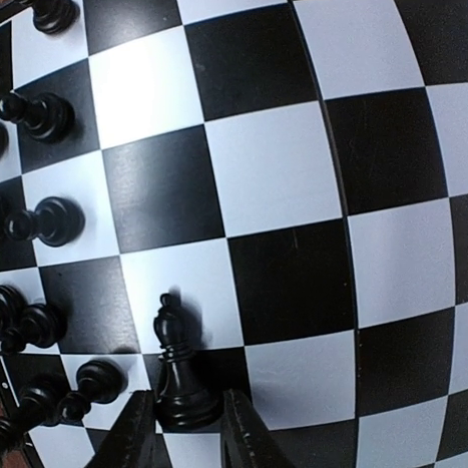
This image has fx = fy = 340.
offset from gripper axis to the board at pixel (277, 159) ... right 2.3 centimetres and up 6.8 centimetres
the board depth along approach from the jaw tips ... 2.3 centimetres
